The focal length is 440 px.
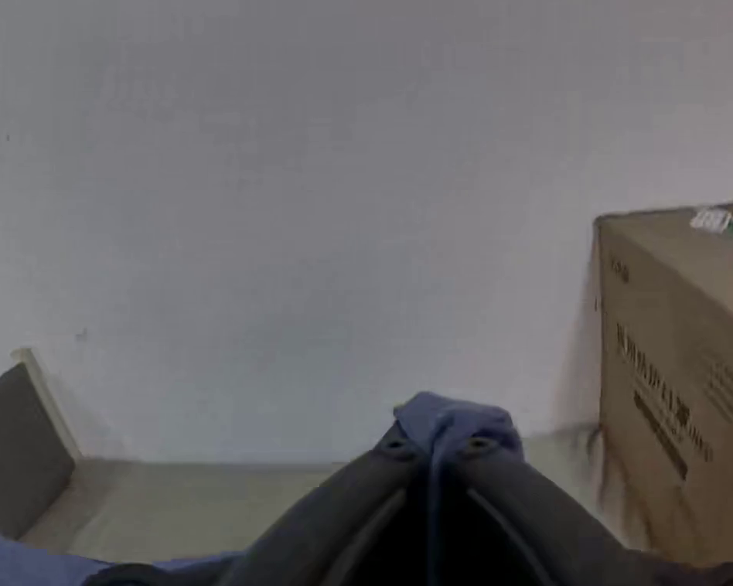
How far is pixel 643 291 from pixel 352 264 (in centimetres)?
52.6

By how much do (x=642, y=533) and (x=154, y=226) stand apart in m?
1.14

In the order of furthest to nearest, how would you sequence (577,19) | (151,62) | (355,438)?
(355,438), (151,62), (577,19)

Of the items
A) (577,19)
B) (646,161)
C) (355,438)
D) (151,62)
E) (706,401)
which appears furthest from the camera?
(355,438)

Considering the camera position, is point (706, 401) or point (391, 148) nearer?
point (706, 401)

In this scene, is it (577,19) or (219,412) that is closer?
(577,19)

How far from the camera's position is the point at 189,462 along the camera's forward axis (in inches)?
43.88

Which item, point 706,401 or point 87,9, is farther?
point 87,9

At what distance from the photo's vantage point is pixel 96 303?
98.4 cm

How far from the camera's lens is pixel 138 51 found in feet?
2.48

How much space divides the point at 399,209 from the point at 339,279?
0.18m

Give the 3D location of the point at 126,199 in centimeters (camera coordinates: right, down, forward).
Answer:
(-53.7, -19.0, 87.4)

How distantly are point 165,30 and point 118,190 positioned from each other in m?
0.36

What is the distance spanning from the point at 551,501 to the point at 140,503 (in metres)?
1.21

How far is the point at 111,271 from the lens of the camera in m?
0.94

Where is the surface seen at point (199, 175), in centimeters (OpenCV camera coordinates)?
(-34.1, -22.7, 82.8)

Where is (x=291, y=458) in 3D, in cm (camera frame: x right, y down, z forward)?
(-19.3, 41.0, 104.1)

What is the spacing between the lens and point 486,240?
78.9 cm

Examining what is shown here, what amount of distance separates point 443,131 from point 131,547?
111.7 centimetres

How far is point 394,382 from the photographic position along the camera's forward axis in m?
0.92

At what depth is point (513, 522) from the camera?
0.220 ft

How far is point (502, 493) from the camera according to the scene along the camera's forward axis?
0.244 feet

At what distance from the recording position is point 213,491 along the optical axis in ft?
3.26
